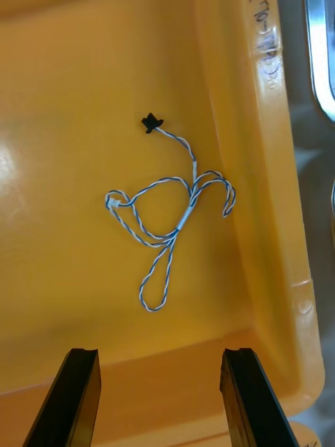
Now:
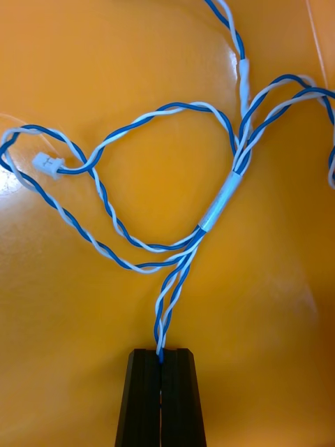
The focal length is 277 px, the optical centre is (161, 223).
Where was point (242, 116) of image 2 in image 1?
[193, 182]
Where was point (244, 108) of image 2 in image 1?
[194, 179]
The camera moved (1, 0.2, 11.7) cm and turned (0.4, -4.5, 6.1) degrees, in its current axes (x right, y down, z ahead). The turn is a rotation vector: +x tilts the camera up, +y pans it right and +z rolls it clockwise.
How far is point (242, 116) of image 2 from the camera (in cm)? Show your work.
In image 1: (193, 182)
Lens distortion: small
Corrected for the turn = (193, 182) rotated by (-0.4, 4.5, -6.1) degrees = (211, 179)
Shift in y = 179 - 116 = 63 px
Pixels from centre = 179 - 223 = -44 px
Depth = (focal length * move down - pixels from centre * move ahead) / shift = (277 * 0.2 - (-44) * 11.7) / 63 = (55.4 - (-514.8)) / 63 = 570.2 / 63 = 9.1 cm
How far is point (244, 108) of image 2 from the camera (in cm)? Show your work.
In image 1: (194, 179)
Lens distortion: small
Corrected for the turn = (194, 179) rotated by (-0.4, 4.5, -6.1) degrees = (211, 176)
Shift in y = 176 - 108 = 68 px
Pixels from centre = 176 - 223 = -47 px
Depth = (focal length * move down - pixels from centre * move ahead) / shift = (277 * 0.2 - (-47) * 11.7) / 68 = (55.4 - (-549.9)) / 68 = 605.3 / 68 = 8.9 cm
